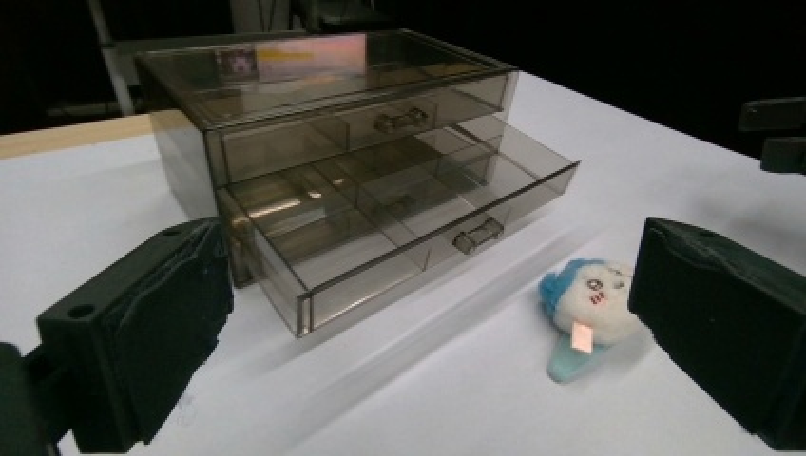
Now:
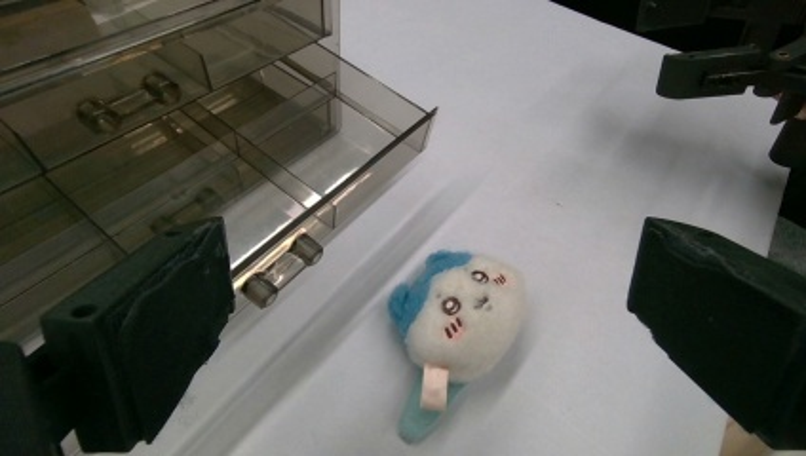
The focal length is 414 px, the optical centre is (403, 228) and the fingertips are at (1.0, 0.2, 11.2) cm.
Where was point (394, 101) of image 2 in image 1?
[544, 154]
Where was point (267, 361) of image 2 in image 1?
[446, 311]
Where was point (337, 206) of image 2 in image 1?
[511, 207]
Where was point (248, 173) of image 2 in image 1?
[432, 193]
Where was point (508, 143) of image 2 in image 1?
[623, 209]
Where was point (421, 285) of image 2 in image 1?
[569, 271]
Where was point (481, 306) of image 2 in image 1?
[619, 288]
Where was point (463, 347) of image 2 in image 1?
[606, 311]
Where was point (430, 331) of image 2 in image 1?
[579, 298]
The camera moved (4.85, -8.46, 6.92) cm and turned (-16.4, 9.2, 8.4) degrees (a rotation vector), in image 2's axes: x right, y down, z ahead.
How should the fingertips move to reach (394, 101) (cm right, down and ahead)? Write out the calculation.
Match in image 1: (544, 154)
Lens distortion: small
Corrected for the turn = (544, 154) rotated by (16.4, -9.2, -8.4) degrees = (462, 10)
Parallax in y = 10 - 101 = -91 px
Pixels from centre = 10 - 228 = -218 px
Depth = (focal length × move down - pixels from centre × move ahead) / parallax = (414 × (-8.46) - (-218) × 6.92) / (-91) = (-3502.44 - (-1508.56)) / (-91) = -1993.88 / (-91) = 21.9 cm
Right of the camera = (x - centre x) × depth / focal length = (394 - 403) × 21.9 / 414 = -0.5 cm
Down from the camera = (y - centre y) × depth / focal length = (101 - 228) × 21.9 / 414 = -6.7 cm
Offset = (right, down, depth) - fingertips = (-0.5, -6.7, 21.9) - (1.0, 0.2, 11.2) = (-1.5, -6.9, 10.7) cm
Between the fingers? no
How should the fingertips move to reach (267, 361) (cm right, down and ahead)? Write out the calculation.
Match in image 1: (446, 311)
Lens distortion: small
Corrected for the turn = (446, 311) rotated by (16.4, -9.2, -8.4) degrees = (382, 189)
Parallax in y = 189 - 361 = -172 px
Pixels from centre = 189 - 228 = -39 px
Depth = (focal length × move down - pixels from centre × move ahead) / parallax = (414 × (-8.46) - (-39) × 6.92) / (-172) = (-3502.44 - (-269.88)) / (-172) = -3232.56 / (-172) = 18.8 cm
Right of the camera = (x - centre x) × depth / focal length = (267 - 403) × 18.8 / 414 = -6.2 cm
Down from the camera = (y - centre y) × depth / focal length = (361 - 228) × 18.8 / 414 = 6.0 cm
Offset = (right, down, depth) - fingertips = (-6.2, 6.0, 18.8) - (1.0, 0.2, 11.2) = (-7.2, 5.8, 7.6) cm
Between the fingers? no
